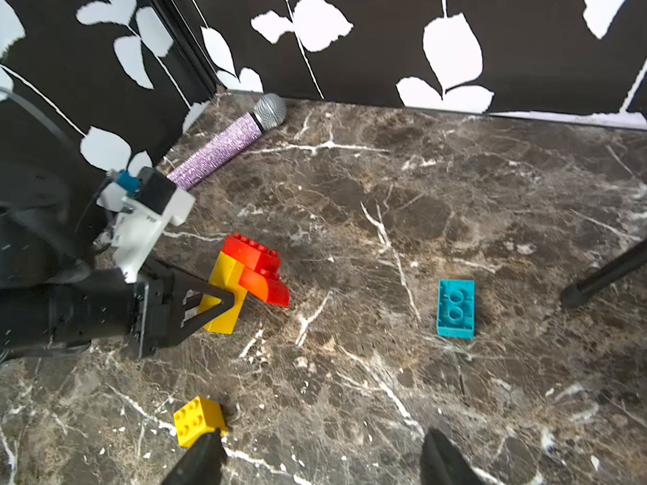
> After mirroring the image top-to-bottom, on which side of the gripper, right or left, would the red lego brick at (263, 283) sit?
Left.
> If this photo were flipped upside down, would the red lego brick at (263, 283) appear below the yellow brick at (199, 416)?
Yes.
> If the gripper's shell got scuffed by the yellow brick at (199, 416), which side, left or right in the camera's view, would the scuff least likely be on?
Right.
